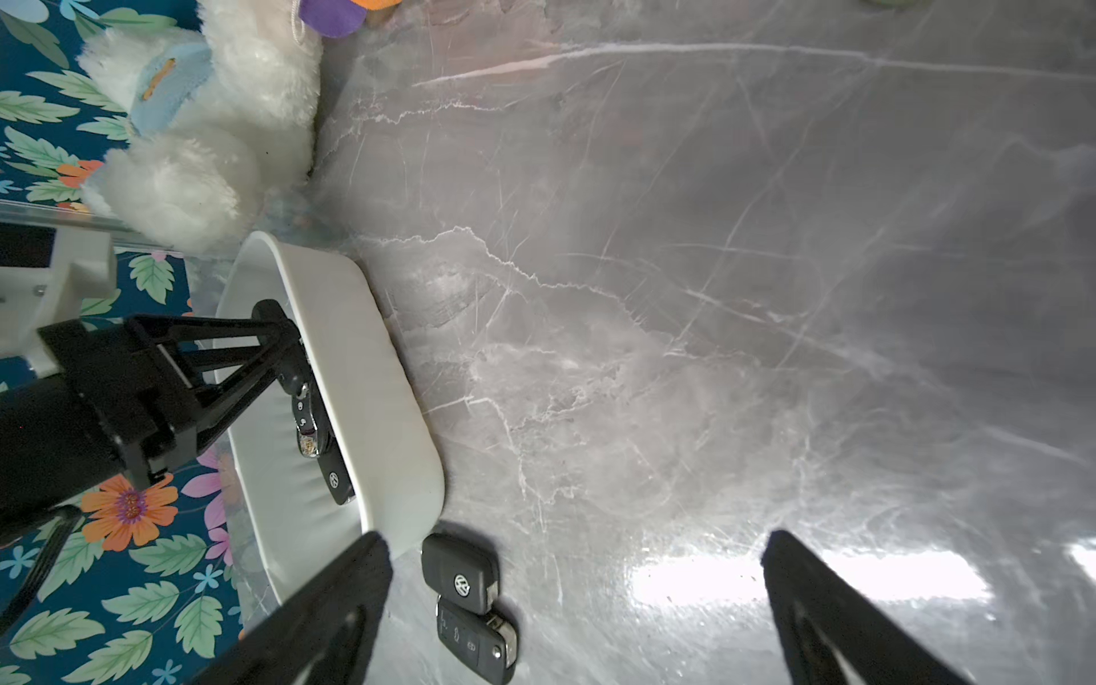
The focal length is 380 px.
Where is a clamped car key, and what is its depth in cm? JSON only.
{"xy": [481, 638], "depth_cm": 23.4}
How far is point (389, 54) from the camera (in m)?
0.28
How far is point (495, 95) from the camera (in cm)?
23.0
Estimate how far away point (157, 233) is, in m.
0.23
